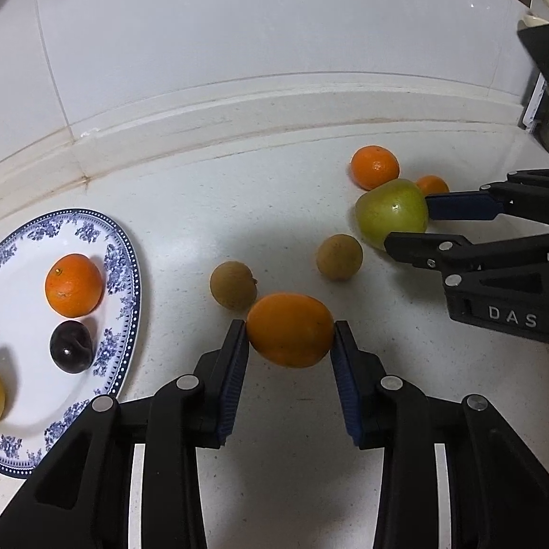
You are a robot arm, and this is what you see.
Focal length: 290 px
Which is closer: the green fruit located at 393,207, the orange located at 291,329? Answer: The orange.
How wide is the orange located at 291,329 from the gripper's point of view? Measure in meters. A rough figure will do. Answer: 0.03 m.
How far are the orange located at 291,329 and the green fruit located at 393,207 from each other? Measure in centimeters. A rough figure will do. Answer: 10 cm.
